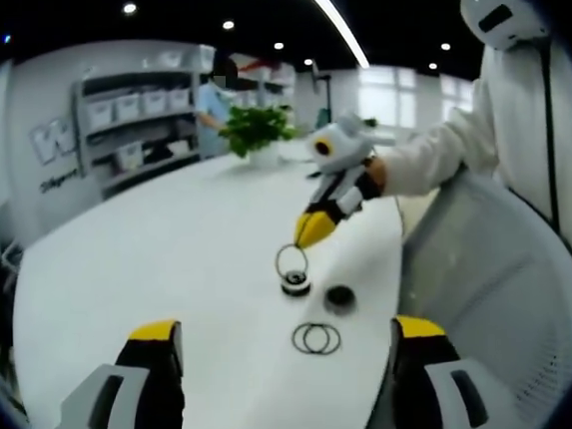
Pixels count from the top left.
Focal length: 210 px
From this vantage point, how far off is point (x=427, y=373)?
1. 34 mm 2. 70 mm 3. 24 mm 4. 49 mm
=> 4
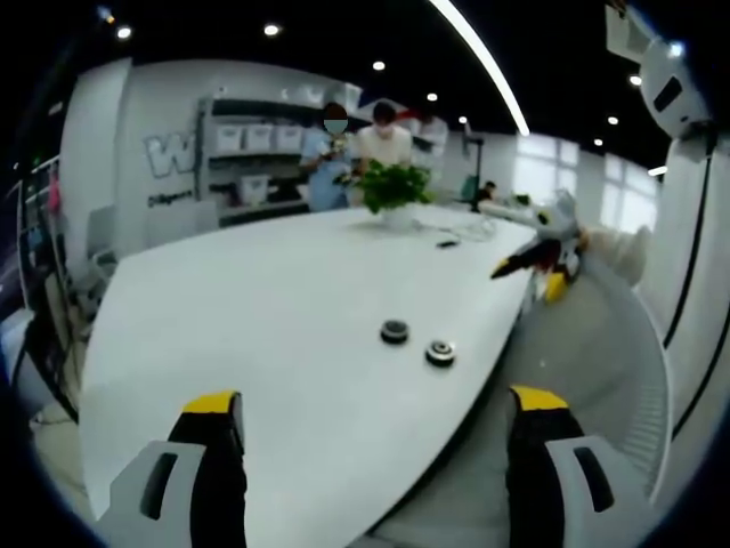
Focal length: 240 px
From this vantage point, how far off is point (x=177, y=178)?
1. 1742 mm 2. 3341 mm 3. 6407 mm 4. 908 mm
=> 1
